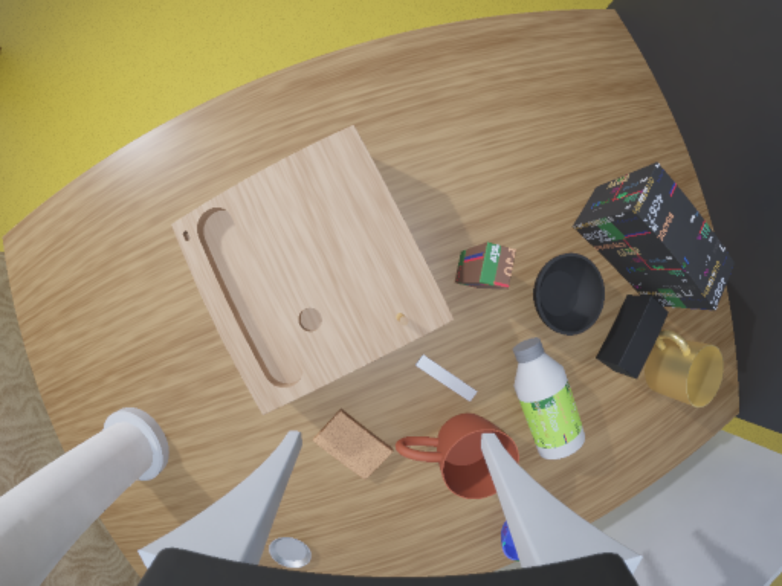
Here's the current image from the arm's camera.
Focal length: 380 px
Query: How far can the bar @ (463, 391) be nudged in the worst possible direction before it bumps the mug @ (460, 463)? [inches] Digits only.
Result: 0.5
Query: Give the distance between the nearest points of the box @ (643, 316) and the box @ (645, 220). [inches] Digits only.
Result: 0.4
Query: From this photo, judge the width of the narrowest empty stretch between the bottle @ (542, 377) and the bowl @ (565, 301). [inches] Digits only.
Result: 0.6
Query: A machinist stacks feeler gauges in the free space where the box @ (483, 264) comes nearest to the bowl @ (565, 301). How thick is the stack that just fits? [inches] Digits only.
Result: 2.0
